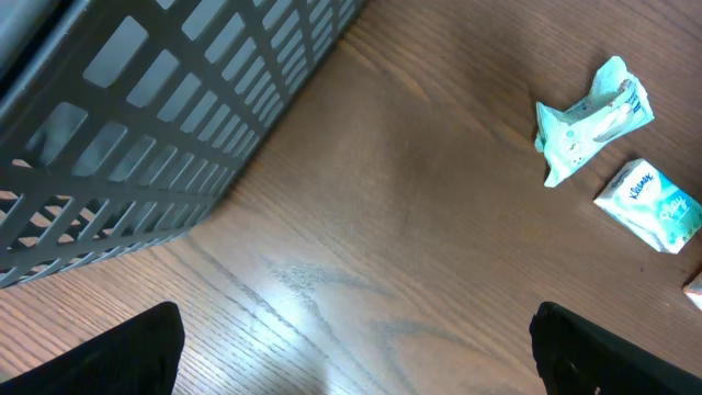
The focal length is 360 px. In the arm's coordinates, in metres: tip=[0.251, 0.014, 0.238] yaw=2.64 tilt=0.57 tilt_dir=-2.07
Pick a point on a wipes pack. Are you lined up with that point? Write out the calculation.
Wipes pack: pixel (647, 203)
Going straight down, the gripper lands at: (352, 263)
Offset right in the image ≈ 0.257 m
Offset up in the image ≈ 0.056 m
Image right, in the arm's axes = (cos(yaw), sin(yaw)) = (cos(2.64), sin(2.64)) = (-0.877, 0.481)
Image up, in the arm's axes = (-sin(yaw), cos(yaw)) = (-0.481, -0.877)
Move = offset right × image right + offset up × image up = 0.257 × (-0.877, 0.481) + 0.056 × (-0.481, -0.877) = (-0.252, 0.075) m
Target = tip + move = (0.251, 0.014) + (-0.252, 0.075) = (-0.001, 0.089) m
Distance to move = √((-0.252)² + 0.075²) = 0.263 m
Lined up (within 0.02 m)? 0.263 ≥ 0.02, so no
